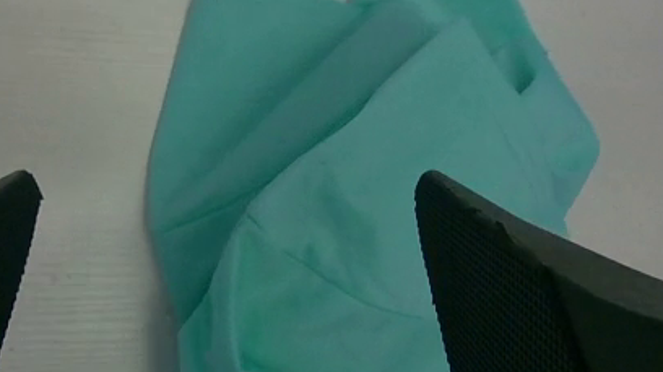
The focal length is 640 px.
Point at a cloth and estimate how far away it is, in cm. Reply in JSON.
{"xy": [312, 104], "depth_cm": 29.7}
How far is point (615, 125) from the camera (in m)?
0.45
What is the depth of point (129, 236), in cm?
30.5
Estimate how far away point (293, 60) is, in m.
0.34
